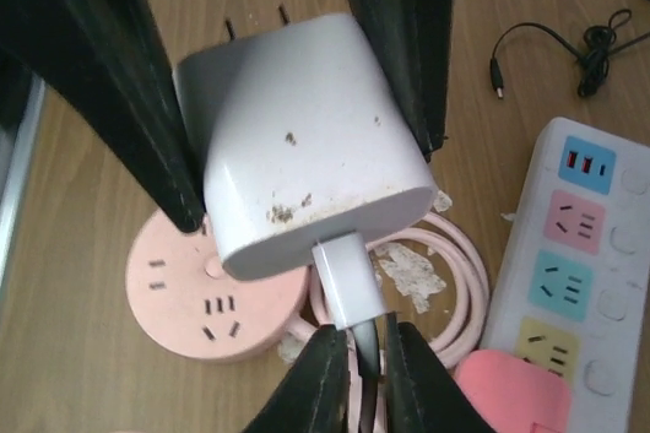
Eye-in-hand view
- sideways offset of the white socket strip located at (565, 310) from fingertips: Right 11.3 centimeters
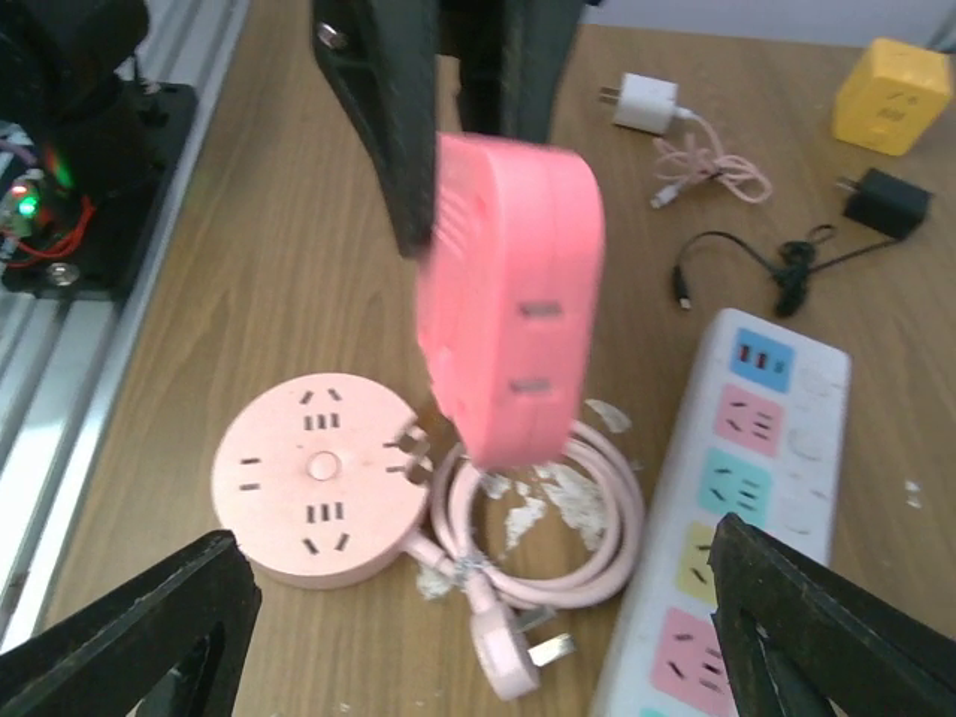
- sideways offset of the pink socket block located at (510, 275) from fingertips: Right 0.4 centimeters
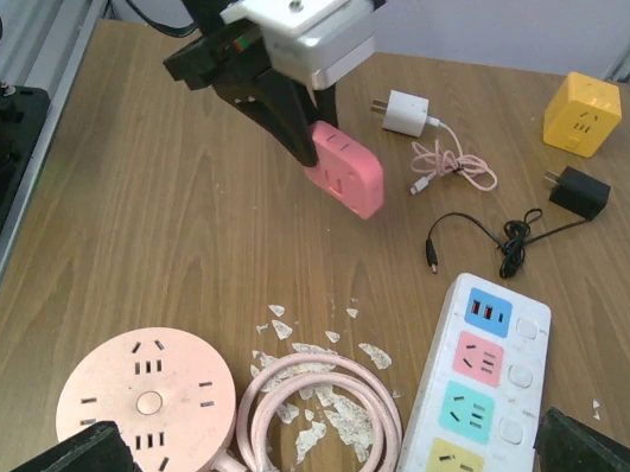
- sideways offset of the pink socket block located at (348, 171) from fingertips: Right 0.9 centimeters
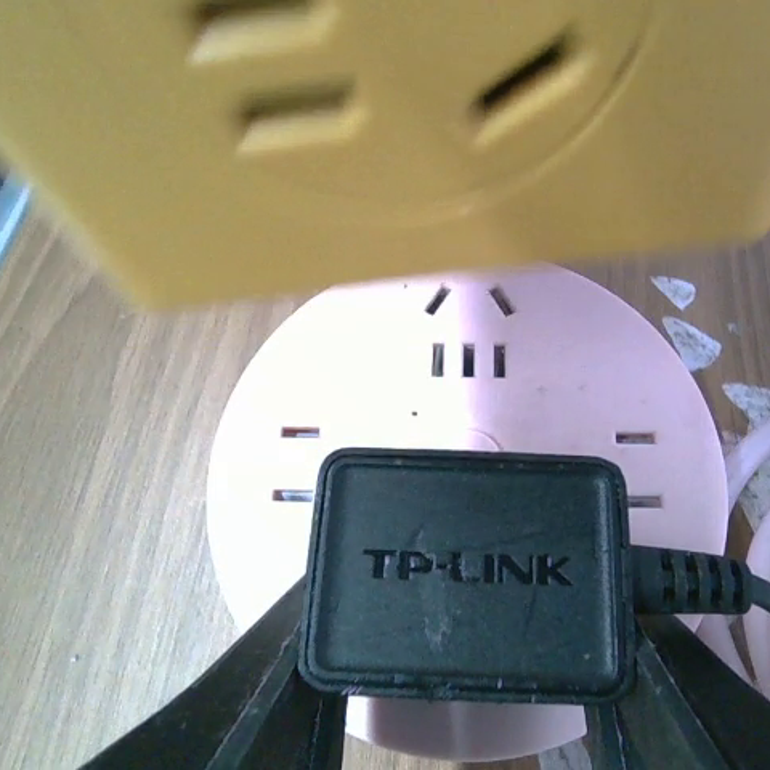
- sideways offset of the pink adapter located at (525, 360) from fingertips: Right 1.2 centimeters
